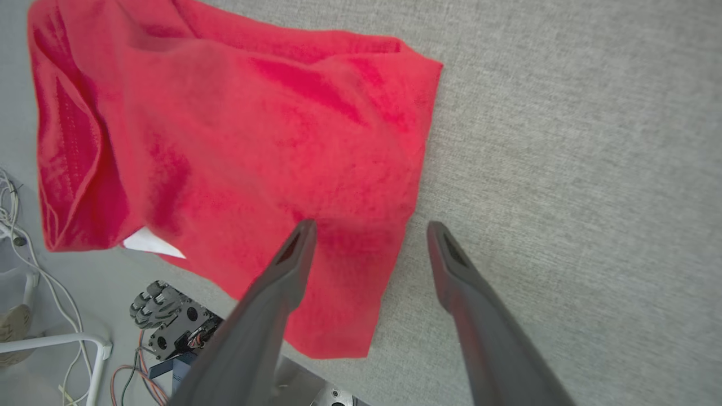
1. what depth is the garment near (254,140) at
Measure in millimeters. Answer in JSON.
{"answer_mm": 132}
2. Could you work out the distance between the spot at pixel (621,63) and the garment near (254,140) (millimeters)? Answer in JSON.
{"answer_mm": 160}
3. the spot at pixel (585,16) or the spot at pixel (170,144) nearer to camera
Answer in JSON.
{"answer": "spot at pixel (585,16)"}
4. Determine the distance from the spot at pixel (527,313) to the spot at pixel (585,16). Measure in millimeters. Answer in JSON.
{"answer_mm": 130}
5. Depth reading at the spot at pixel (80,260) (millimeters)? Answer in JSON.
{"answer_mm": 449}
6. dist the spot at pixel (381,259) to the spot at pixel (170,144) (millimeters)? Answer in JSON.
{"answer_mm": 123}
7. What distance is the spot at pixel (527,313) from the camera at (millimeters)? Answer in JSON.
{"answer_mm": 127}
